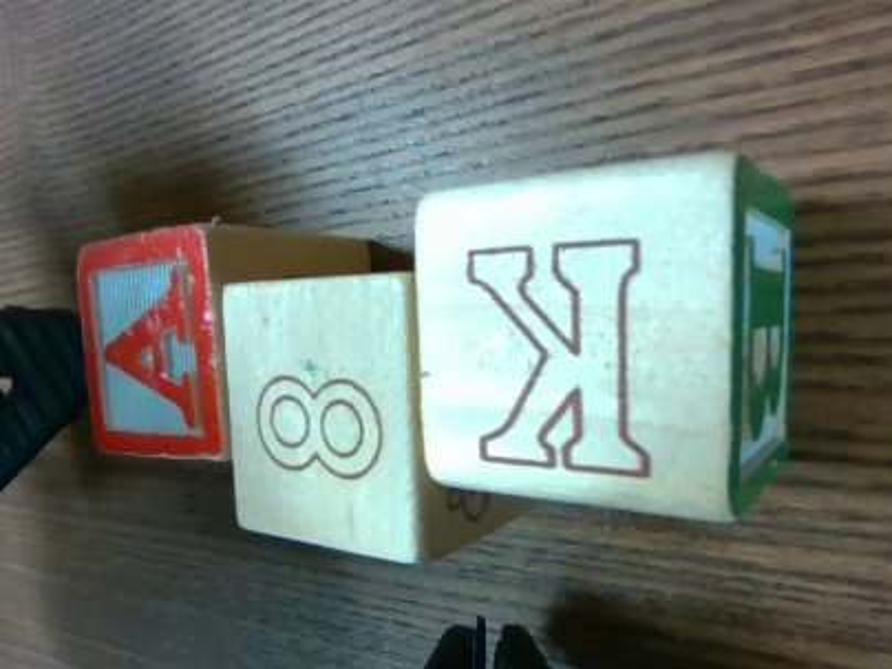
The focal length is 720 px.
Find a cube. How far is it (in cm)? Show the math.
Pixel: (606, 274)
Edges: (597, 503), (606, 168)
Span in the image = √((606 - 597)² + (503 - 168)²) = 335 px
Physical span ≈ 2.8 cm
Distance = focal length × physical span / span in the image = 720 × 2.8 / 335 = 6.0 cm
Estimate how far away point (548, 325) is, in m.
0.062
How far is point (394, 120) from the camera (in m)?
0.105
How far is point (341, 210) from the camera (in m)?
0.112
